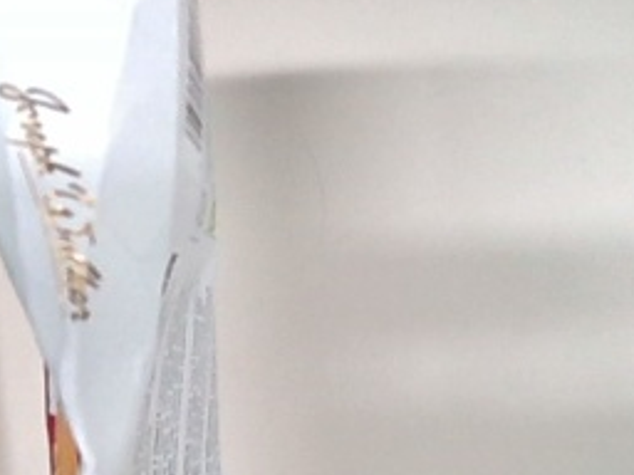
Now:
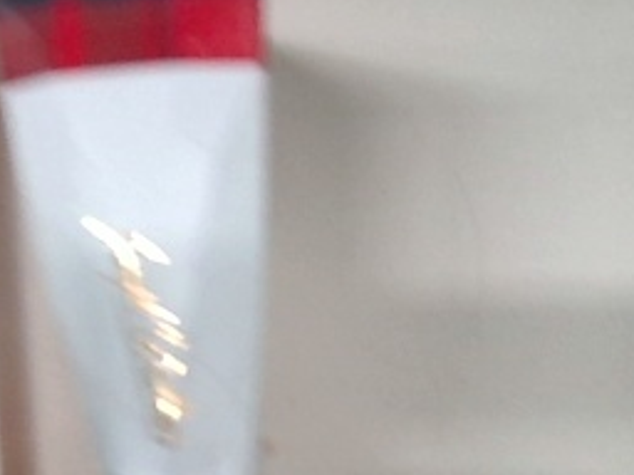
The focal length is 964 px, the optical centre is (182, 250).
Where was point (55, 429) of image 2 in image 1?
[8, 349]
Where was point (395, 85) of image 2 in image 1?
[259, 78]
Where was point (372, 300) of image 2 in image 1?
[247, 241]
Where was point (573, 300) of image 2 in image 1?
[393, 236]
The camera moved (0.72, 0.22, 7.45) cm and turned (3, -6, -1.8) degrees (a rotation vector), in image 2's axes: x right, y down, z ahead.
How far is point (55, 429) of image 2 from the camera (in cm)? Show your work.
Match in image 1: (8, 349)
Lens distortion: small
Without the rotation = (8, 349) rotated by (-3, 6, 1.8) degrees = (106, 395)
Shift in x = 106 - 55 = 51 px
Pixels from centre = 106 - 182 = -76 px
Depth = (focal length * move right - pixels from centre * move ahead) / shift = (964 * 0.72 - (-76) * 7.45) / 51 = (694.08 - (-566.2)) / 51 = 1260.28 / 51 = 24.7 cm
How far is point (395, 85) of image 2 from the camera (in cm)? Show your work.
Match in image 1: (259, 78)
Lens distortion: small
Without the rotation = (259, 78) rotated by (-3, 6, 1.8) degrees = (365, 132)
Shift in y = 132 - 85 = 47 px
Pixels from centre = 132 - 250 = -118 px
Depth = (focal length * move down - pixels from centre * move ahead) / shift = (964 * 0.22 - (-118) * 7.45) / 47 = (212.08 - (-879.1)) / 47 = 1091.18 / 47 = 23.2 cm
